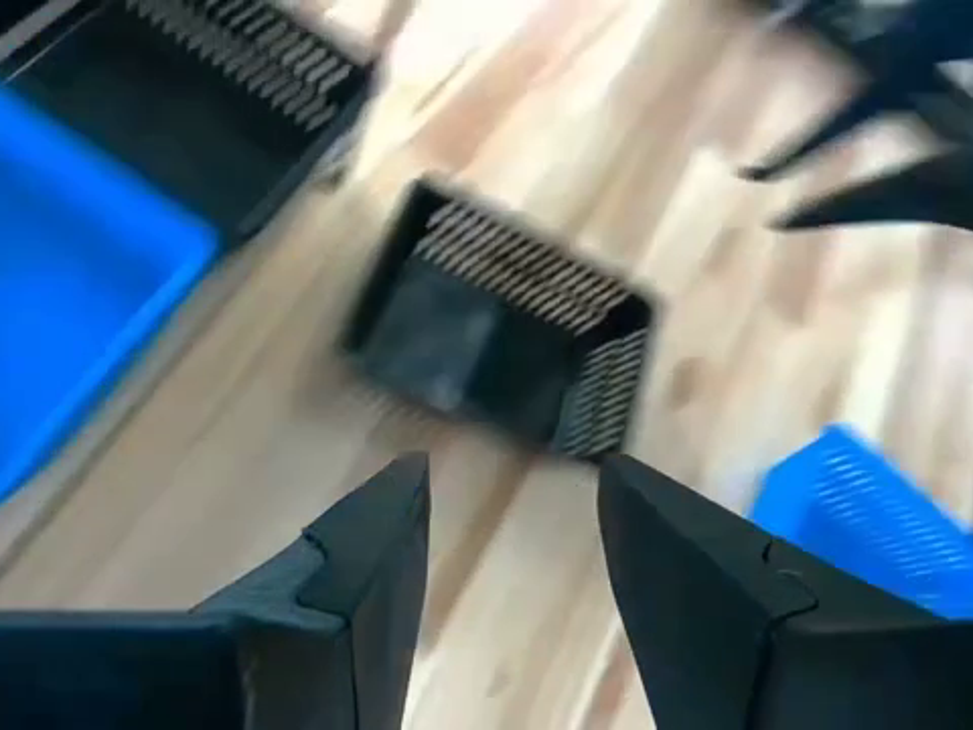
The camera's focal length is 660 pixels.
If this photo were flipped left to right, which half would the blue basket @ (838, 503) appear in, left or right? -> left
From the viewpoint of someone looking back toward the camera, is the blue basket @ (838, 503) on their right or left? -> left
